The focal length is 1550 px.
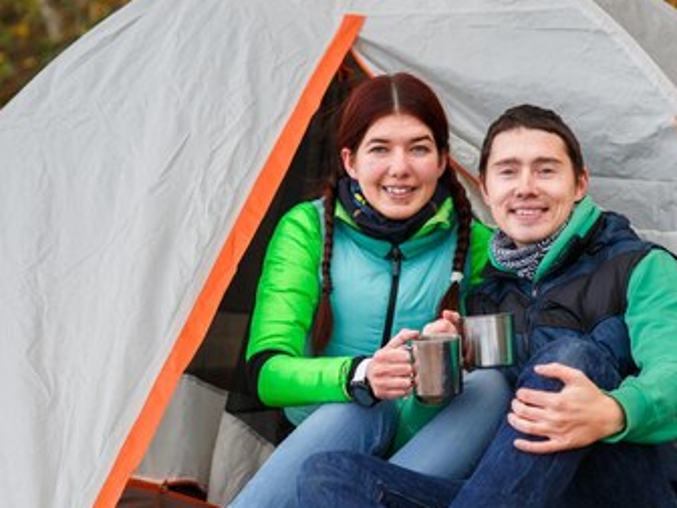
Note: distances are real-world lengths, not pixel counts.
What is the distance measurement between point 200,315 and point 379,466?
0.67 m

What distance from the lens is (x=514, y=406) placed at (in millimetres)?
3102

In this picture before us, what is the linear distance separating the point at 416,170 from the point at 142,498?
1.25 m

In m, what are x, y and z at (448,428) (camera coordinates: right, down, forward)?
(0.25, 0.40, 3.50)

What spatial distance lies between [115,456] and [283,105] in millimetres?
1051

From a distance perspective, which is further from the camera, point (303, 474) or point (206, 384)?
point (206, 384)

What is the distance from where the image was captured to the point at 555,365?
312 cm

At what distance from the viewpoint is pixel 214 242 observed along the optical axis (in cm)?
377

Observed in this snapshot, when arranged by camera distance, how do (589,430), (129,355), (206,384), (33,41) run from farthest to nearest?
(33,41) → (206,384) → (129,355) → (589,430)

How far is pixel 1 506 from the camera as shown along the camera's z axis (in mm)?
3573

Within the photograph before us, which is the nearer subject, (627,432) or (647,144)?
(627,432)

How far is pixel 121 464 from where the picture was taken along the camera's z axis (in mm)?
3486

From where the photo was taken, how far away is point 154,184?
387 centimetres

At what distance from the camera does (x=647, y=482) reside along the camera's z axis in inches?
129

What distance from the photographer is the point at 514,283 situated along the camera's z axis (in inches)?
146

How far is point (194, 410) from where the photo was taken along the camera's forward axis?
15.4ft

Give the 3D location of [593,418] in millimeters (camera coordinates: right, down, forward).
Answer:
(508, 327, 3057)

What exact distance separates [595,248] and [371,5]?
1.11 metres

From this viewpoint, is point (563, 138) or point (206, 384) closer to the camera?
point (563, 138)

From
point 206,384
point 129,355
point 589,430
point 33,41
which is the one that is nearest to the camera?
point 589,430

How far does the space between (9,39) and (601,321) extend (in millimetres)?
7575

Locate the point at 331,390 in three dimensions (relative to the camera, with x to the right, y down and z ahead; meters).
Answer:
(-0.02, 0.31, 3.56)

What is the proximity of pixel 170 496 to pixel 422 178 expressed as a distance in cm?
120
